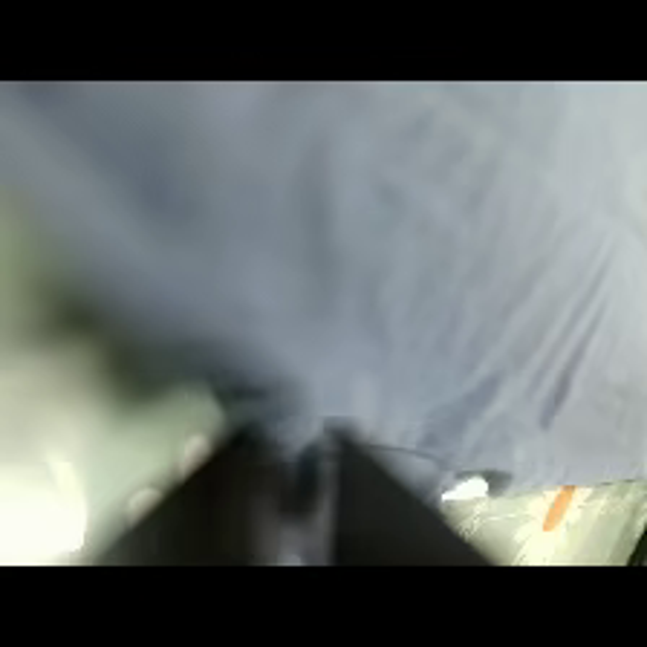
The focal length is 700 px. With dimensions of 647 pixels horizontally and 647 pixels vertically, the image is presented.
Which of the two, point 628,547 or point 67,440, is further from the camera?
point 628,547

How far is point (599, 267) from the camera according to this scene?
0.365m

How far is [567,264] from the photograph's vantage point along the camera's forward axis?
1.105 feet

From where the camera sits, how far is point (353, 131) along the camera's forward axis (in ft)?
0.665

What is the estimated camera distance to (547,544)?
491mm

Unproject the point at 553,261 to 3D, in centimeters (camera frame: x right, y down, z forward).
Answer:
(11.8, -3.4, 32.5)

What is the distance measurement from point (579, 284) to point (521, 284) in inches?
2.45

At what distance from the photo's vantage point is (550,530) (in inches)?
19.00

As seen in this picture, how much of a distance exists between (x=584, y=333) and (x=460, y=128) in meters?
0.195

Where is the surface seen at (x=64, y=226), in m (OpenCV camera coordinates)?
(-0.052, -0.024, 0.152)

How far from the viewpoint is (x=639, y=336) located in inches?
17.95

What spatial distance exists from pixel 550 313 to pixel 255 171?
0.213m

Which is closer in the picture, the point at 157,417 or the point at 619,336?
the point at 157,417

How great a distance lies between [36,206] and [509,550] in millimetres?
384

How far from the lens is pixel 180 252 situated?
0.177 m

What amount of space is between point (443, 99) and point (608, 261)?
0.191m

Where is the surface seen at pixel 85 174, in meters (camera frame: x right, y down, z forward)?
(-0.047, -0.035, 0.151)

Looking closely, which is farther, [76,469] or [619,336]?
[619,336]

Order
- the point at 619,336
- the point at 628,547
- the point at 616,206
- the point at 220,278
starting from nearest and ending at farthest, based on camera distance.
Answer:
the point at 220,278
the point at 616,206
the point at 619,336
the point at 628,547

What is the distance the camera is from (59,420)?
0.170 m

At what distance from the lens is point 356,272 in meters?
0.228

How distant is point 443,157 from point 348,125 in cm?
5.1

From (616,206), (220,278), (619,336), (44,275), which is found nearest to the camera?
(44,275)
